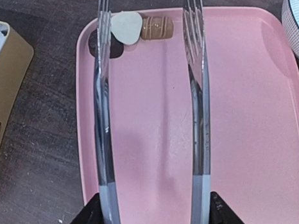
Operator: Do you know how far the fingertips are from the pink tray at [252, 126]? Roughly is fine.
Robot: ~0.13 m
